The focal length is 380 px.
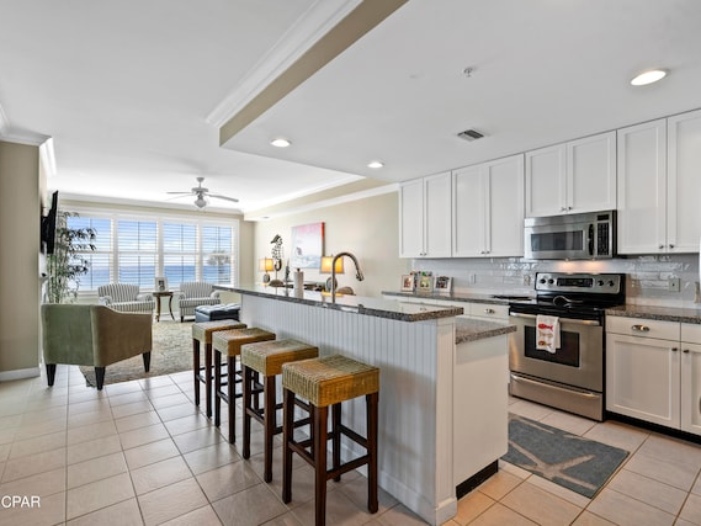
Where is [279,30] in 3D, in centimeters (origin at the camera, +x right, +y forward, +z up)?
(-42, 221, 137)

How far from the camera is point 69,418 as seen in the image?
2.93 metres

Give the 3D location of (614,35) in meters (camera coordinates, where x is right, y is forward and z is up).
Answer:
(1.24, 1.79, 1.07)

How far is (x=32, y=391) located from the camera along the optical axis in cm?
351

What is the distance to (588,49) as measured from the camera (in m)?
1.90

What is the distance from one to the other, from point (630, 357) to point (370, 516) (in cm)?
222

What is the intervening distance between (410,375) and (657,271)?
251 centimetres

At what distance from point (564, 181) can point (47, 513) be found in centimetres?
416

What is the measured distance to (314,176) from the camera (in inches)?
238

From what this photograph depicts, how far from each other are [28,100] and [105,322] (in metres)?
2.01

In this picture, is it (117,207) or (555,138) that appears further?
(117,207)

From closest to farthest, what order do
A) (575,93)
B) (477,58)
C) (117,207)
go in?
(477,58) < (575,93) < (117,207)

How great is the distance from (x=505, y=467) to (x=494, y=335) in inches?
33.9

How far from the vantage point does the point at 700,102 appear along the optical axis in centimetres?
252

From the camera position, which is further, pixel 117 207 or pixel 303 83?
pixel 117 207

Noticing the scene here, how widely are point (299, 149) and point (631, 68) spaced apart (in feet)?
8.00

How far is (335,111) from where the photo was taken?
262 cm

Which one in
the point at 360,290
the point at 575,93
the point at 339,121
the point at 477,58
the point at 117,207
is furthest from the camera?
the point at 117,207

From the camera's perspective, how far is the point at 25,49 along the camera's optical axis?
240 centimetres

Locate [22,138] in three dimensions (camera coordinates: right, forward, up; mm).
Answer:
(-3386, 3841, 1286)

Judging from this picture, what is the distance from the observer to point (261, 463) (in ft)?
7.45

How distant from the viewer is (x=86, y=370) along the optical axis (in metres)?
4.20

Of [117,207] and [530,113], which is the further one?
[117,207]
